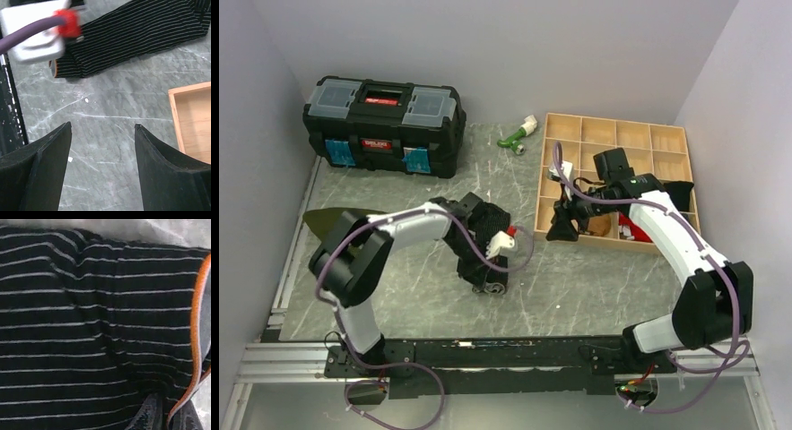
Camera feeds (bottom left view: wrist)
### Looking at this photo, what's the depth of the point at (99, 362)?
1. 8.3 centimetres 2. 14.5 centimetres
2. 14.5 centimetres

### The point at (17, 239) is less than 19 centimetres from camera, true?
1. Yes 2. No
1. Yes

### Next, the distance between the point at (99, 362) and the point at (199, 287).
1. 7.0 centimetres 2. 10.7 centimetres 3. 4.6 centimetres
3. 4.6 centimetres

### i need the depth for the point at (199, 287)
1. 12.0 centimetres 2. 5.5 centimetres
1. 12.0 centimetres

